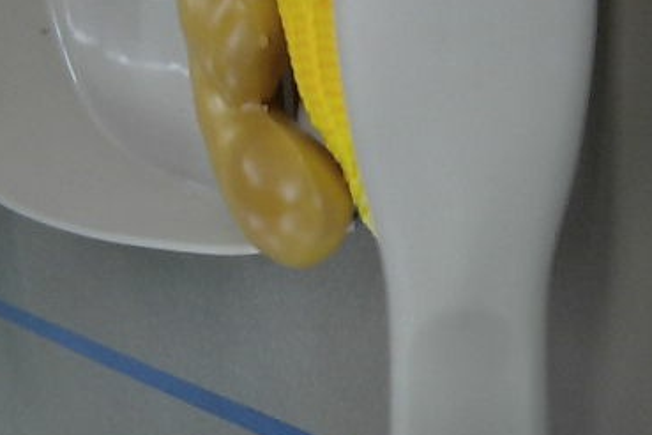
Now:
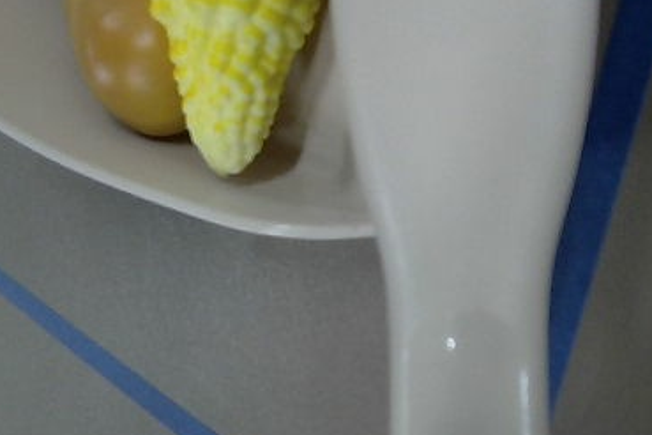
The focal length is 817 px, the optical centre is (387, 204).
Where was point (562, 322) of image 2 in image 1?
hidden
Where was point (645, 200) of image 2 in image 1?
hidden
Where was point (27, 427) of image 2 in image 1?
out of view
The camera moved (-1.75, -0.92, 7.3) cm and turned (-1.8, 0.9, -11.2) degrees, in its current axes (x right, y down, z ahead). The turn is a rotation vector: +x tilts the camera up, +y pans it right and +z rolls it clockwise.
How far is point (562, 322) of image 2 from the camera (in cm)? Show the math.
Match in image 1: hidden, so can't triangulate
Estimated depth ~ 17.0 cm
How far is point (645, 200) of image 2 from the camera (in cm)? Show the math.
Match in image 1: hidden, so can't triangulate
Estimated depth ~ 15.6 cm
